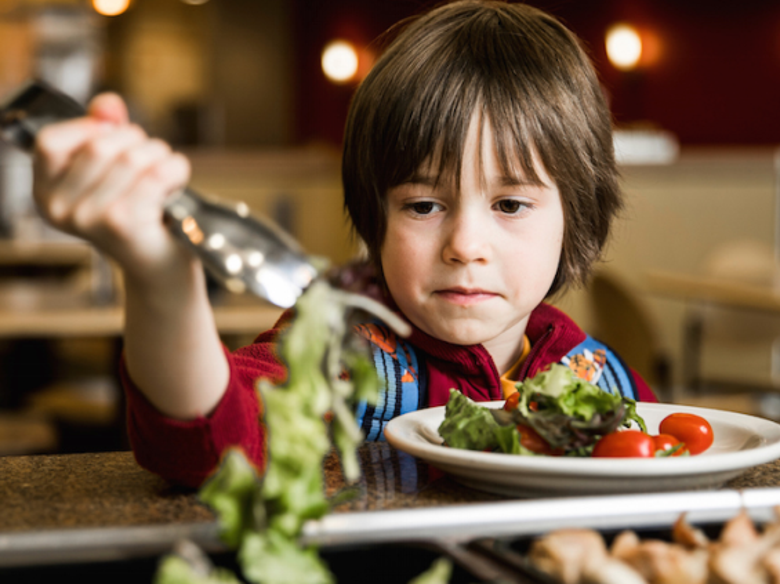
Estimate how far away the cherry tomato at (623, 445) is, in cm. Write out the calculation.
Edge pixels: (595, 444), (655, 444)
Real span ≈ 5.0 cm
Apparent span = 655 - 595 = 60 px
Focal length ≈ 910 px
Distance = focal length × real span / apparent span = 910 × 5.0 / 60 = 75.8 cm
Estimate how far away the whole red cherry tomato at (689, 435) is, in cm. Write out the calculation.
Edge pixels: (666, 416), (710, 446)
Real span ≈ 5.1 cm
Apparent span = √((710 - 666)² + (446 - 416)²) = 53 px
Distance = focal length × real span / apparent span = 910 × 5.1 / 53 = 87.6 cm
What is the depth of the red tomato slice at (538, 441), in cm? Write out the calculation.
Edge pixels: (517, 424), (560, 455)
Real span ≈ 4.6 cm
Apparent span = √((560 - 517)² + (455 - 424)²) = 53 px
Distance = focal length × real span / apparent span = 910 × 4.6 / 53 = 79.0 cm
